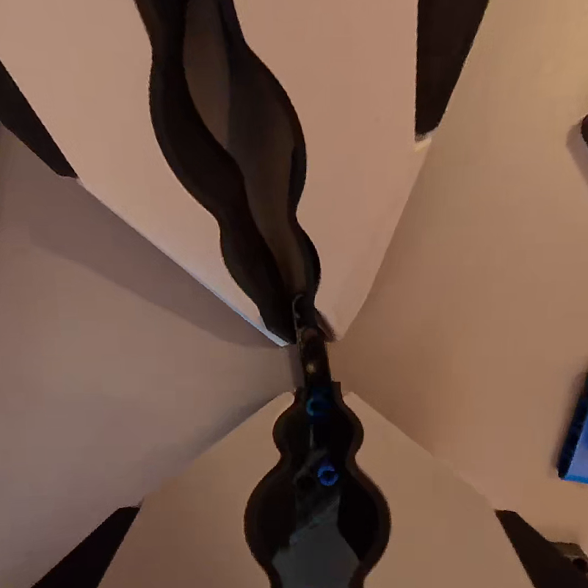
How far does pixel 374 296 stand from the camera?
0.160 metres

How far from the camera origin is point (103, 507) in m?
0.170

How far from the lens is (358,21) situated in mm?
93

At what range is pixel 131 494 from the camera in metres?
0.169

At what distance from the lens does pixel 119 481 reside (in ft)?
0.554

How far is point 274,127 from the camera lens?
0.520ft

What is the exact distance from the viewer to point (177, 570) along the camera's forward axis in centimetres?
7.6

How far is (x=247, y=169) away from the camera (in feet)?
0.525

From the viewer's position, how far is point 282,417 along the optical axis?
4.59 inches

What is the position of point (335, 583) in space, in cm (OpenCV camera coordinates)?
(1.2, 8.8, 16.3)
